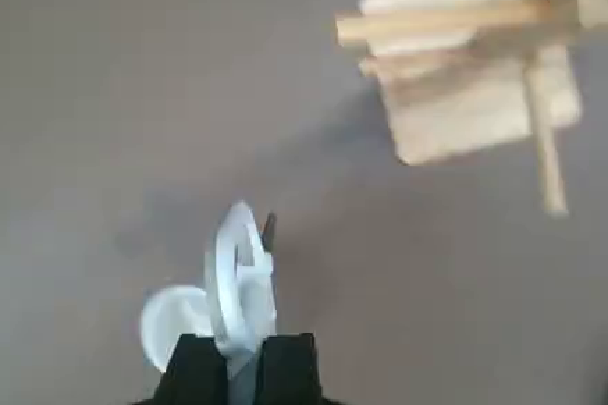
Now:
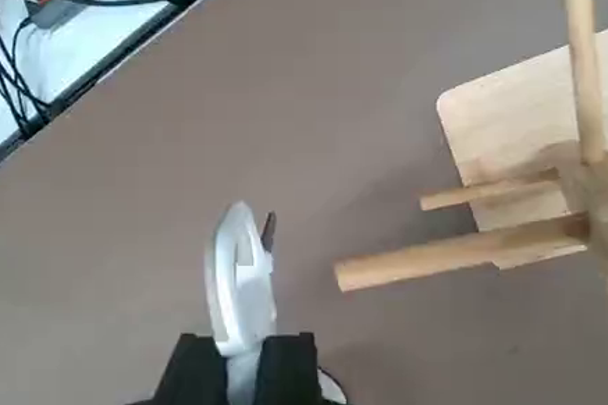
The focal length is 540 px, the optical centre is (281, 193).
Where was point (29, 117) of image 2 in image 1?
out of view
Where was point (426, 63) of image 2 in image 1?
out of view
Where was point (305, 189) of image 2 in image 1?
[226, 85]
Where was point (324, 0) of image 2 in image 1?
out of view
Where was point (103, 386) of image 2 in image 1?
out of view
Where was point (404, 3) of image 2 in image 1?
out of view
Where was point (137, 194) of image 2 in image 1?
[41, 85]
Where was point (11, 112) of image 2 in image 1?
out of view
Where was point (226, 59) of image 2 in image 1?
out of view
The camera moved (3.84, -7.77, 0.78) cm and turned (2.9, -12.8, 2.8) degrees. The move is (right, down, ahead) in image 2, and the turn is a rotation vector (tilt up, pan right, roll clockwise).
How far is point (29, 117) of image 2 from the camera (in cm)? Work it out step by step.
Match in image 1: out of view, so can't triangulate
Depth by eye ~ 68.3 cm
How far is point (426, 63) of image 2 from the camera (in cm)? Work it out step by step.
Match in image 1: out of view, so can't triangulate
Depth by eye ~ 47.1 cm
